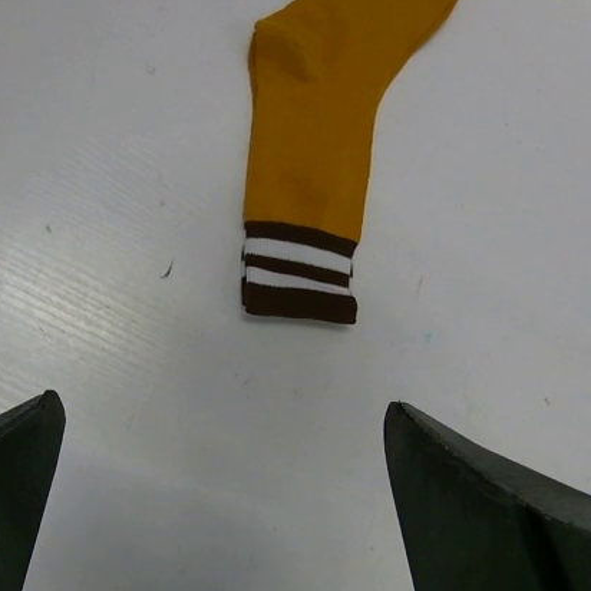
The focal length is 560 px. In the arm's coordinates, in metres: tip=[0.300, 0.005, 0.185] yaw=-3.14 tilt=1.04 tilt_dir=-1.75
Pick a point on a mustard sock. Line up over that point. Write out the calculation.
Mustard sock: pixel (327, 55)
Going straight down, the gripper lands at: (141, 415)
Offset right in the image ≈ 0.107 m
Offset up in the image ≈ 0.232 m
Image right, in the arm's axes = (cos(yaw), sin(yaw)) = (cos(-3.14), sin(-3.14)) = (-1.000, -0.002)
Image up, in the arm's axes = (-sin(yaw), cos(yaw)) = (0.002, -1.000)
Move = offset right · image right + offset up · image up = 0.107 · (-1.000, -0.002) + 0.232 · (0.002, -1.000) = (-0.107, -0.232) m
New position = tip + move = (0.300, 0.005) + (-0.107, -0.232) = (0.193, -0.227) m
Length of the move = √((-0.107)² + (-0.232)²) = 0.255 m
Lined up before the move (within 0.02 m)? 0.255 ≥ 0.02, so no
